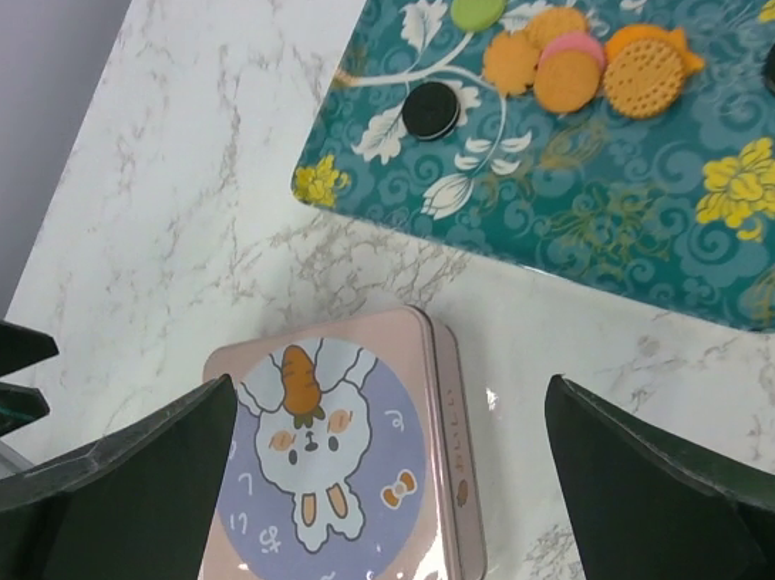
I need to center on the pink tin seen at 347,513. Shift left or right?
left
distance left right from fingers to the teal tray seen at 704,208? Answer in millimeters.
194 to the right
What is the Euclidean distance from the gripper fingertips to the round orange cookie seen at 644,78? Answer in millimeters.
312
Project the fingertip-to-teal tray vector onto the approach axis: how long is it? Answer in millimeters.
188
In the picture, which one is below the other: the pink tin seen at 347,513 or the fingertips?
the pink tin seen at 347,513
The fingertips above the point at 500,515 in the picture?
yes
